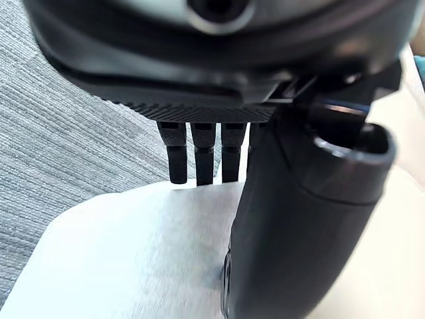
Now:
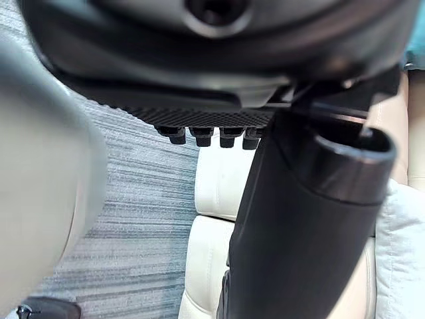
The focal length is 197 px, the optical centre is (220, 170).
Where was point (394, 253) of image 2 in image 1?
out of view
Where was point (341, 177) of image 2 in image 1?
on the gripper
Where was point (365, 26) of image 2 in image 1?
on the gripper
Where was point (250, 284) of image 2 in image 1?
on the gripper
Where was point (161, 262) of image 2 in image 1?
out of view
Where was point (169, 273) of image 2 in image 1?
out of view
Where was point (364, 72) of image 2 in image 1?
on the gripper
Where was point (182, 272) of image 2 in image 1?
out of view
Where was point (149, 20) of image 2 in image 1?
on the gripper
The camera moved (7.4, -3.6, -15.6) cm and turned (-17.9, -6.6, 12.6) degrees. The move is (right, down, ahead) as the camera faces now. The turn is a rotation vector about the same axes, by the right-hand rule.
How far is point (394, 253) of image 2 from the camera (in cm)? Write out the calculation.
Match in image 1: out of view, so can't triangulate
Depth ≈ 43.3 cm
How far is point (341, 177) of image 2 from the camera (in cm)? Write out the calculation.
Match in image 1: it moves with the camera, so can't triangulate
Depth ≈ 4.5 cm
